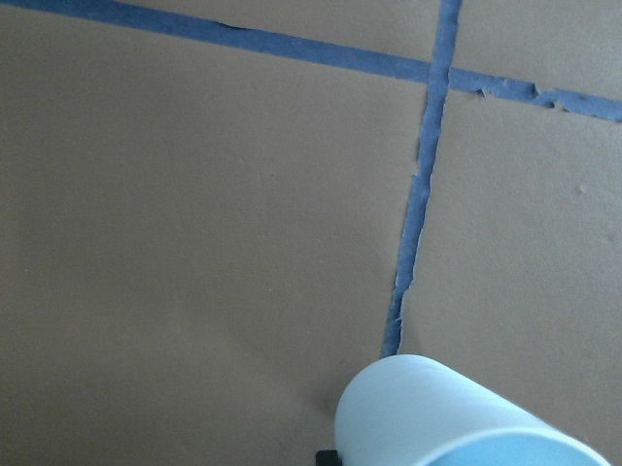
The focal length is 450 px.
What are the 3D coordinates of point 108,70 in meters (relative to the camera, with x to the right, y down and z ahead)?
(-0.091, -0.074, 0.202)

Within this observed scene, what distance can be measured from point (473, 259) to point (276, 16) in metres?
0.15

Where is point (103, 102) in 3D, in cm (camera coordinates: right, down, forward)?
(-9.3, -6.0, 20.3)

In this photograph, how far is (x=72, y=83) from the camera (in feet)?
0.66

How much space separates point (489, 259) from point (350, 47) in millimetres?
123

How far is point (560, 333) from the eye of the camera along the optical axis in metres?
0.23

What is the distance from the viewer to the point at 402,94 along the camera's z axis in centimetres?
21.4

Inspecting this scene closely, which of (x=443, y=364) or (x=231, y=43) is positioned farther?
(x=443, y=364)

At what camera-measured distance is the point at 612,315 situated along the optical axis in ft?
0.77

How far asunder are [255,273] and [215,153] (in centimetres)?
5.9

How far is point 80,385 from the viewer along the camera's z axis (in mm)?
212

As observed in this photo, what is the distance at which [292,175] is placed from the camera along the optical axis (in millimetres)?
213

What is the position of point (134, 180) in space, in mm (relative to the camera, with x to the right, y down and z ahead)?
(-81, -25, 207)

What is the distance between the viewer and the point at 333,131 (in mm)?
213

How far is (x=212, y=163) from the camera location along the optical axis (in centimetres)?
20.9

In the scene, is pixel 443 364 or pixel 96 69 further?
pixel 443 364

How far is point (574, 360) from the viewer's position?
0.23 metres

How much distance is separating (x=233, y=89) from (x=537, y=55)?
0.484 ft

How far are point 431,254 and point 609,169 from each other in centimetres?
10.1

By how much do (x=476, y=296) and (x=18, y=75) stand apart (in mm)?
238

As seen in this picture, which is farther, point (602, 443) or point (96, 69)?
point (602, 443)
